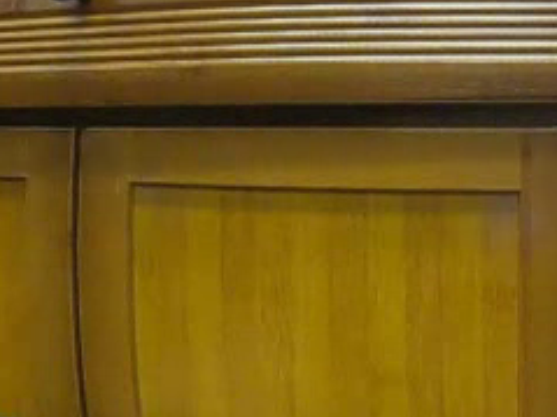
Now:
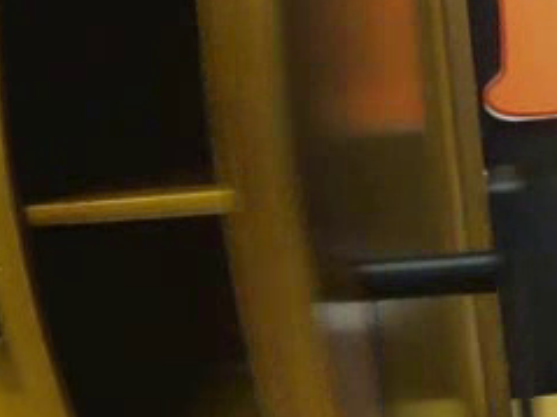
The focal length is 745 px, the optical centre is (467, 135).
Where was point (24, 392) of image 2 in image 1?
out of view
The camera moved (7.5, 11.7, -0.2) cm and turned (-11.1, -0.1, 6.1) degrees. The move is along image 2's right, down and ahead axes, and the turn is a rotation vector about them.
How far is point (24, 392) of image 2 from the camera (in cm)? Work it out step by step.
Same point in image 1: out of view, so can't triangulate
Depth by eye: about 40.8 cm
